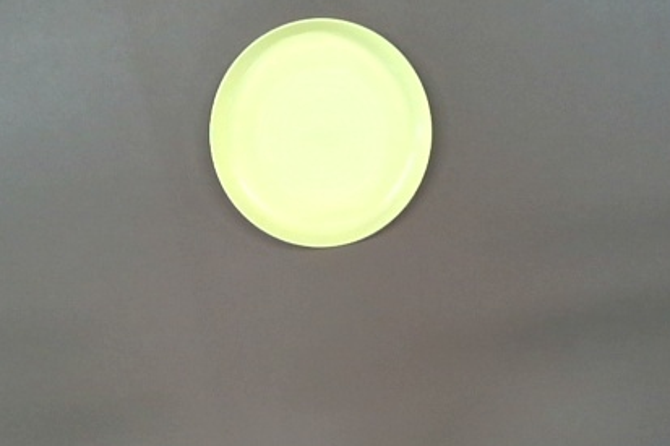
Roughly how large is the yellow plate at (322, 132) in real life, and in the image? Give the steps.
Actual size ≈ 18.7 cm
Edges: (321, 18), (321, 247)
Size in pixels = 247 - 18 = 229 px
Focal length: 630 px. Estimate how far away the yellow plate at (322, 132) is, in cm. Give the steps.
Depth = focal length · actual size / size in pixels = 630 · 18.7 / 229 = 51.4 cm
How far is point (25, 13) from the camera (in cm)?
51.7
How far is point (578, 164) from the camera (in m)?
0.535
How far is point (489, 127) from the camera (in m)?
0.529
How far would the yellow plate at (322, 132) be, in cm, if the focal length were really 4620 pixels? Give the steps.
Depth = focal length · actual size / size in pixels = 4620 · 18.7 / 229 = 377.3 cm
